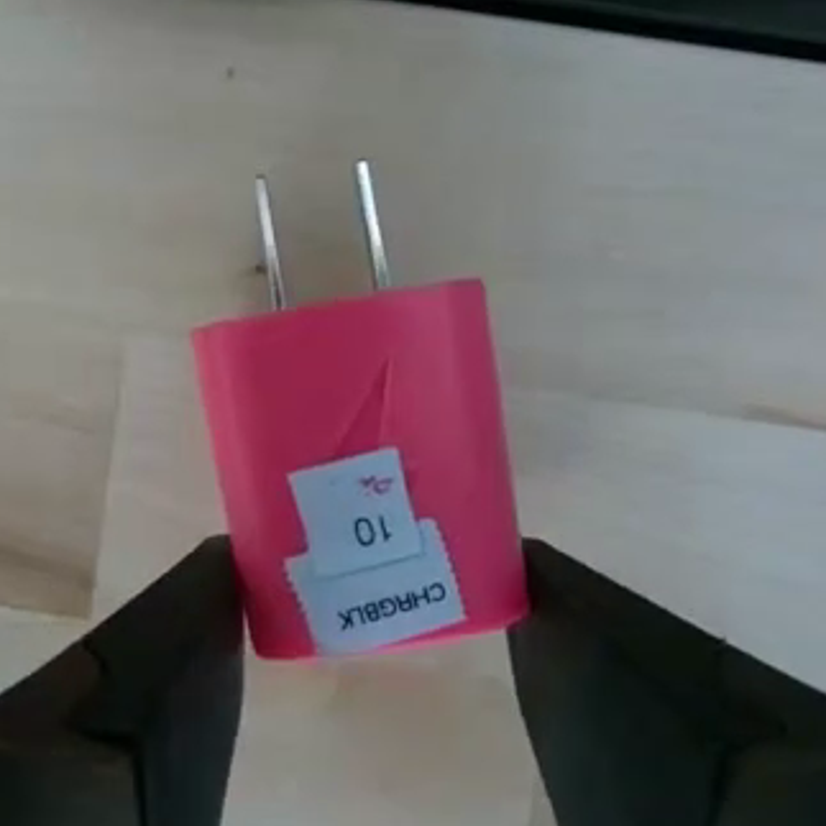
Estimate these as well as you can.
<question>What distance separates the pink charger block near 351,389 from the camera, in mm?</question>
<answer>82 mm</answer>
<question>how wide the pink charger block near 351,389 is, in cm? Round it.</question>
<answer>3 cm</answer>
